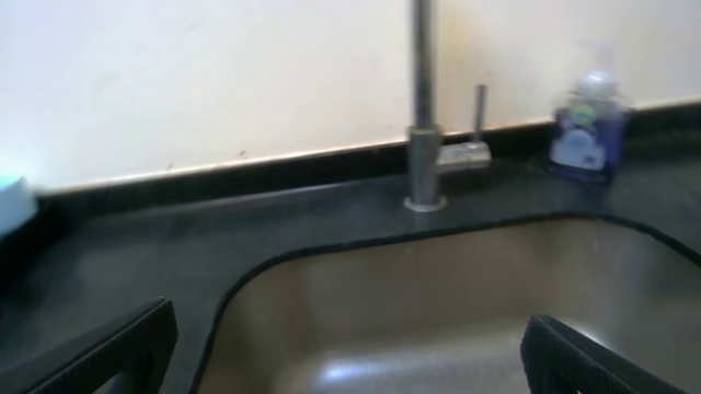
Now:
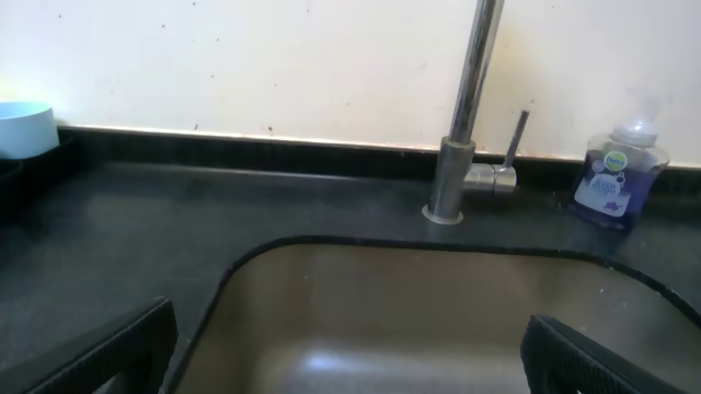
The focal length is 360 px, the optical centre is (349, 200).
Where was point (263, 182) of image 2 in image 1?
[246, 206]
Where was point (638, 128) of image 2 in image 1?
[596, 79]
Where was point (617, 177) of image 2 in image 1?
[588, 131]
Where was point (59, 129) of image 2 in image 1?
[36, 195]
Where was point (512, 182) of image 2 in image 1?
[486, 156]
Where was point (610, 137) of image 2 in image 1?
[572, 93]
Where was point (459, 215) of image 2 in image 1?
[441, 199]
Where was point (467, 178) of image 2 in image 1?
[440, 162]
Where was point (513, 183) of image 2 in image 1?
[487, 157]
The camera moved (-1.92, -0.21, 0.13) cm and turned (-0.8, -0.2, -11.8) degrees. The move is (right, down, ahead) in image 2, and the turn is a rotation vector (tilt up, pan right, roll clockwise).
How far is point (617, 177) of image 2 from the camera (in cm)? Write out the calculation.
In image 1: (588, 131)
Lens distortion: small
Without the rotation = (588, 131) rotated by (0.8, 0.2, 11.8) degrees = (600, 176)
Disparity in x = 600 − 617 = -17 px
Pixels from centre = 600 − 349 = 251 px
Depth = (focal length × move right − pixels from centre × move ahead) ÷ disparity = (360 × (-1.92) − 251 × 0.13) ÷ (-17) = (-691.2 − 32.63) ÷ (-17) = -723.83 ÷ (-17) = 42.6 cm
